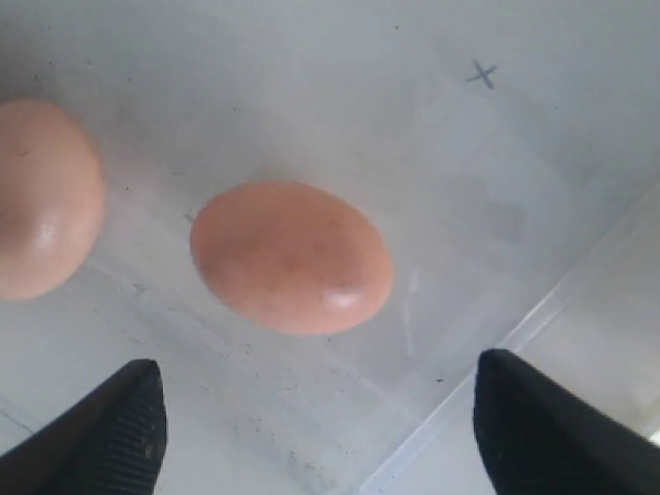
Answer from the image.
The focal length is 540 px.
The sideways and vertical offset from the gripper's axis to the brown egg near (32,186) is 7.4 centimeters to the left and 3.7 centimeters up.
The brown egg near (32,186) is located 9.2 centimeters from the end effector's fingertips.
